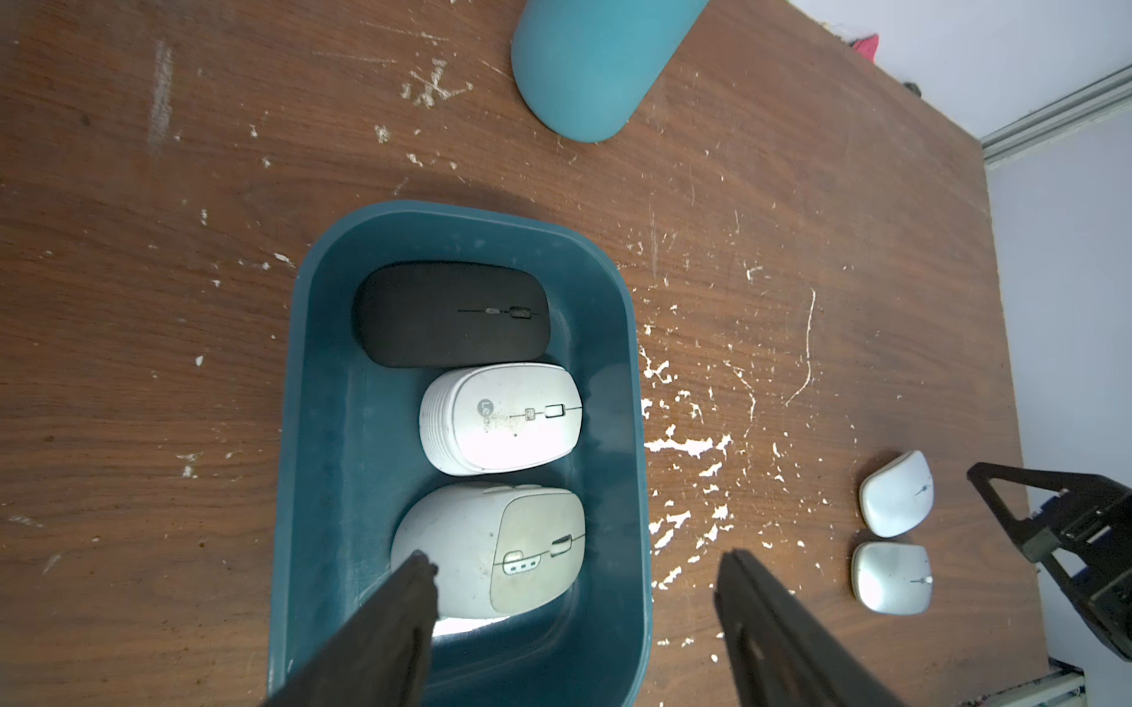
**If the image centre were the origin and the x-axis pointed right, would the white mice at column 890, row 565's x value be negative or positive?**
positive

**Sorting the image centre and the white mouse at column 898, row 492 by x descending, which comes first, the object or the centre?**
the object

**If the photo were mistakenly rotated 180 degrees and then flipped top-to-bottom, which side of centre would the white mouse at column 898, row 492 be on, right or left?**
left

